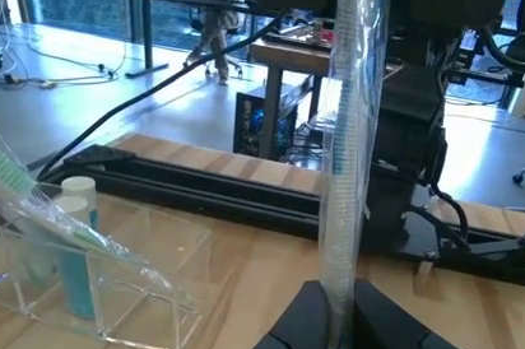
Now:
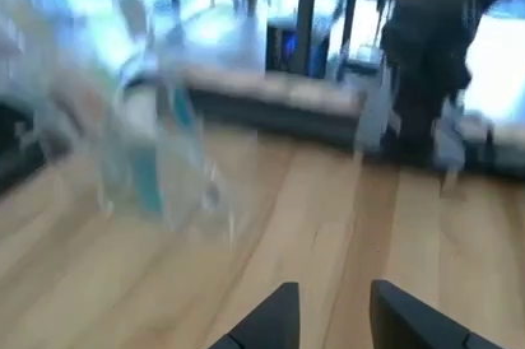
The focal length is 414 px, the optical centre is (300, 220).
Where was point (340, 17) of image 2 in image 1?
[307, 95]
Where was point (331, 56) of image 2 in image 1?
[299, 129]
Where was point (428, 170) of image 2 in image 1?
[400, 263]
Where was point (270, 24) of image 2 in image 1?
[241, 94]
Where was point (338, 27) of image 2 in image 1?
[305, 104]
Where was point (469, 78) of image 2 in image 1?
[440, 168]
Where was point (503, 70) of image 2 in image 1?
[460, 147]
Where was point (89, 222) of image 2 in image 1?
[0, 328]
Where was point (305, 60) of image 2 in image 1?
[272, 133]
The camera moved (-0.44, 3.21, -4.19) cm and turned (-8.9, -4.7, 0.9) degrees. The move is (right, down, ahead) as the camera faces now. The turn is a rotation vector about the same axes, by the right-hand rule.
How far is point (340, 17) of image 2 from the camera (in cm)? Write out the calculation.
In image 1: (307, 95)
Lens distortion: small
Without the rotation = (307, 95) rotated by (8.9, 4.7, -0.9) degrees = (340, 20)
Parallax in y = 20 - 17 = 3 px, too small to triangulate
Depth by eye ≈ 252.8 cm
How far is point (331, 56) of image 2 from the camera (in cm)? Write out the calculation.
In image 1: (299, 129)
Lens distortion: small
Without the rotation = (299, 129) rotated by (8.9, 4.7, -0.9) degrees = (332, 58)
Parallax in y = 58 - 56 = 2 px, too small to triangulate
Depth by eye ≈ 247.9 cm
